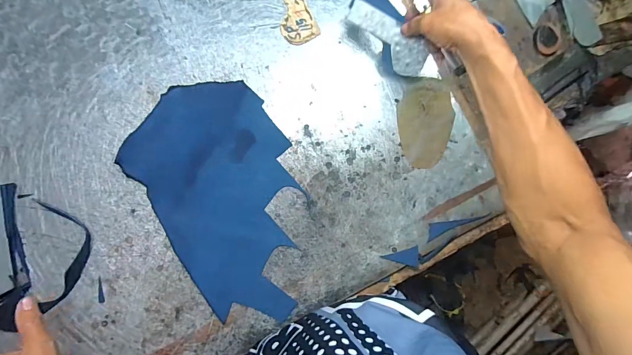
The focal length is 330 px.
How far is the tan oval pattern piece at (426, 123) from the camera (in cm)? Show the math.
Edge pixels: (426, 78), (426, 169)
Actual size ~ 14.3 cm
Size in the image = 169 - 78 = 91 px
Depth = focal length * actual size / size in the image = 330 * 14.3 / 91 = 51.9 cm
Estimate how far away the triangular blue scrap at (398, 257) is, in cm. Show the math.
Edge pixels: (380, 257), (418, 246)
Actual size ~ 5.8 cm
Size in the image = sqrt((418 - 380)**2 + (257 - 246)**2) = 40 px
Depth = focal length * actual size / size in the image = 330 * 5.8 / 40 = 47.9 cm
